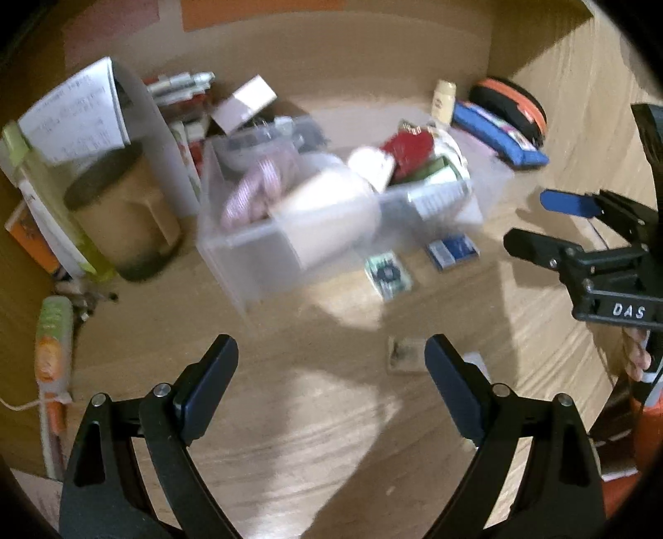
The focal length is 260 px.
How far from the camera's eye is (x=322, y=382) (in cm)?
15.3

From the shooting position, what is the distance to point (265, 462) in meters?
0.120

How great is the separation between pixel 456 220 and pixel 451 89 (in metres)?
0.276

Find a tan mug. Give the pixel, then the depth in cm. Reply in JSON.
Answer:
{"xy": [120, 219], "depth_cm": 14.6}

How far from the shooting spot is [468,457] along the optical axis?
11.3 cm

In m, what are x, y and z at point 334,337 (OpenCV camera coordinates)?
(0.002, 0.047, 0.172)

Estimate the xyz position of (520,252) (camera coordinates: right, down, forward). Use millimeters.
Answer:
(114, -10, 123)

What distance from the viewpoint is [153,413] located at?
5.1cm

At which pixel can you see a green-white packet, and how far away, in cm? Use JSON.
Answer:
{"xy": [387, 275], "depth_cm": 18.9}

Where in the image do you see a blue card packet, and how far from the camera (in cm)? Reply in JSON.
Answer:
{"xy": [452, 251], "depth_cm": 20.9}

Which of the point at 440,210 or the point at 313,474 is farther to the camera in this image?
the point at 440,210

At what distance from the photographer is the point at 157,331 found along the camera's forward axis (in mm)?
172

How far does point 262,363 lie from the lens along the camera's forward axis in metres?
0.161

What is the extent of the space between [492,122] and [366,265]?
1.090 ft

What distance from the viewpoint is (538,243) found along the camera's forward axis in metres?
0.109

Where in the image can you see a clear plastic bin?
(248, 265)

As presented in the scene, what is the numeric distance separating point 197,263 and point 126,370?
122mm

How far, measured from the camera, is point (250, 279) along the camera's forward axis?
6.35 inches

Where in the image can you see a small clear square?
(404, 354)

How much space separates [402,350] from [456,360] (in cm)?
7.7

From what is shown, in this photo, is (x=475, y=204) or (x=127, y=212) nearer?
(x=127, y=212)

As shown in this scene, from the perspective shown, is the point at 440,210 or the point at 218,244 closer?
the point at 218,244
